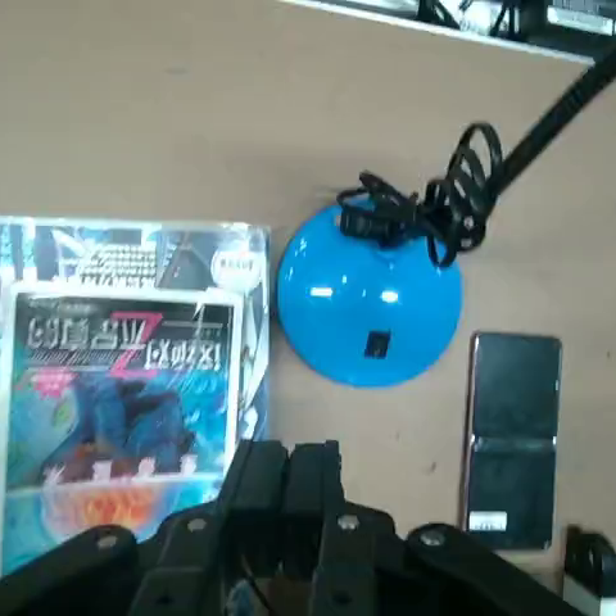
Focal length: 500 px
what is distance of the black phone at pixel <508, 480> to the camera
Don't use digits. three hundred eighty-one millimetres
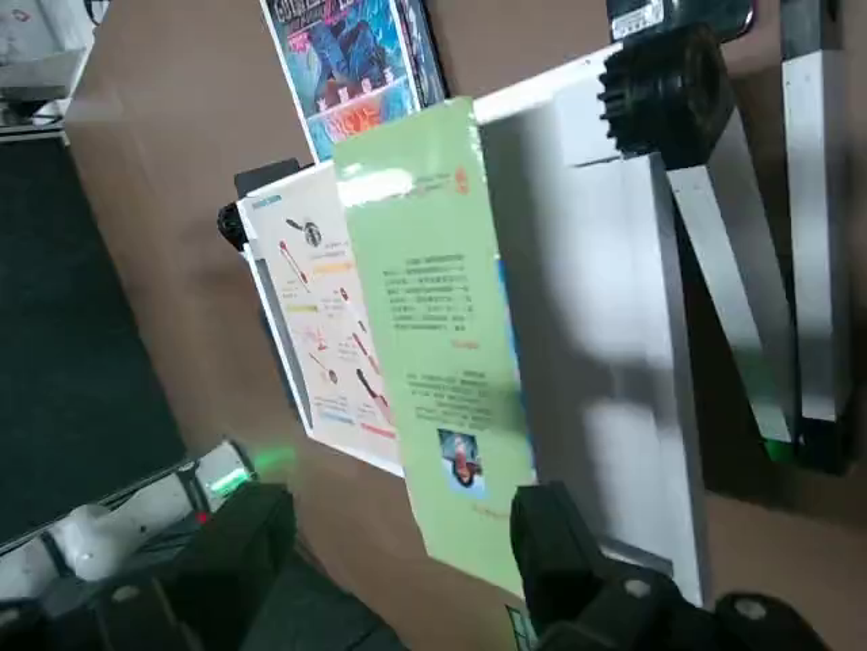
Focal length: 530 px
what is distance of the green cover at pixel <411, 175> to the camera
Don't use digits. two hundred twenty-six millimetres
